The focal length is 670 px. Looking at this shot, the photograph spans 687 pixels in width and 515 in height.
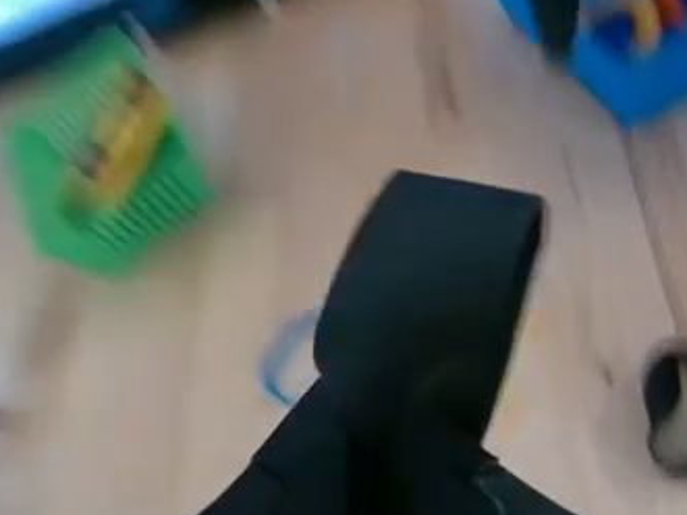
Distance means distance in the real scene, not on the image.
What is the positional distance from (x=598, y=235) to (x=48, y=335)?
0.33 meters

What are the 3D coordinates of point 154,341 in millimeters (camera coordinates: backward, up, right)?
(-388, -50, -112)

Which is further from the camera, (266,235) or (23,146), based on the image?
(23,146)

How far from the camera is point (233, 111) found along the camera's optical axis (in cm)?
47.4

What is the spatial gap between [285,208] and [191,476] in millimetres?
165

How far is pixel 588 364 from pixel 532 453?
4.6cm

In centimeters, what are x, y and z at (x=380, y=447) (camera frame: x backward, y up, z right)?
(-8.4, -2.4, 0.5)

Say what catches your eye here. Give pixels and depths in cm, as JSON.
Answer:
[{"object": "small dark clip", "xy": [685, 405], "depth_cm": 27.6}, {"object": "blue tray", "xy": [654, 15], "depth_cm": 35.1}]

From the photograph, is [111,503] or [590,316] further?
[111,503]

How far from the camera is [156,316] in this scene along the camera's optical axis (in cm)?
39.8

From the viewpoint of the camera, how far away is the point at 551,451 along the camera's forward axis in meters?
0.28

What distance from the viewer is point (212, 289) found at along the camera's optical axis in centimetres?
39.4

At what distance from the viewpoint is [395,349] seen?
0.312 feet

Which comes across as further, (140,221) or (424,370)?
(140,221)

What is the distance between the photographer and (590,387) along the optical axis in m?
0.29

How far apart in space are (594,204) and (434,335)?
0.884ft

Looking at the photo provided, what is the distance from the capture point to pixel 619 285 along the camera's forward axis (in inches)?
12.30

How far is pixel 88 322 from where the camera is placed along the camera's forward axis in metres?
0.41
